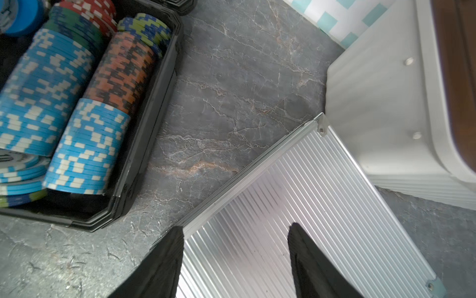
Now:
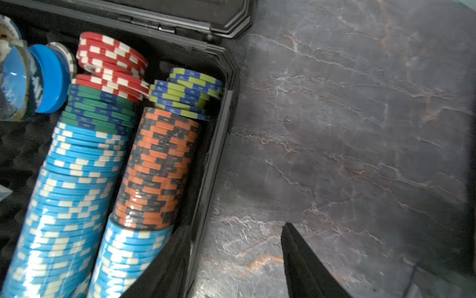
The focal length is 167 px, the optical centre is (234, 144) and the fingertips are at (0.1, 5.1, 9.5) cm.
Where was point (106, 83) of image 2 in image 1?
[85, 11]
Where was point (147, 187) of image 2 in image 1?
[113, 78]
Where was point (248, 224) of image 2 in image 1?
[188, 141]
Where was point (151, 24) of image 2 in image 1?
out of view
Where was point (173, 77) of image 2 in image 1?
[137, 17]
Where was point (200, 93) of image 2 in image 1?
[156, 32]
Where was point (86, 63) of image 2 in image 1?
out of view
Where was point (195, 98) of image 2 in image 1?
[151, 34]
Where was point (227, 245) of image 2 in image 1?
[172, 155]
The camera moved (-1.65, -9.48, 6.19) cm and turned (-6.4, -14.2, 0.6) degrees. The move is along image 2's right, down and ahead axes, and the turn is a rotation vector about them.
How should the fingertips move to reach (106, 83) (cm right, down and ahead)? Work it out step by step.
Same point in image 1: (85, 11)
Lens distortion: small, but non-square pixels can throw off triangulation
Depth ≈ 10.8 cm
Right of the camera ≈ -8.3 cm
Down from the camera ≈ -3.7 cm
Offset = (right, down, depth) - fingertips = (-8.3, -3.7, 10.8) - (0.1, 5.1, 9.5) = (-8.4, -8.8, 1.3) cm
Between the fingers? no
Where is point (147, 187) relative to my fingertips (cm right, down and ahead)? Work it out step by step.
Same point in image 1: (113, 78)
Lens distortion: small, but non-square pixels can throw off triangulation
Depth ≈ 10.0 cm
Right of the camera ≈ -5.2 cm
Down from the camera ≈ 2.4 cm
Offset = (right, down, depth) - fingertips = (-5.2, 2.4, 10.0) - (0.1, 5.1, 9.5) = (-5.3, -2.7, 0.5) cm
Between the fingers? no
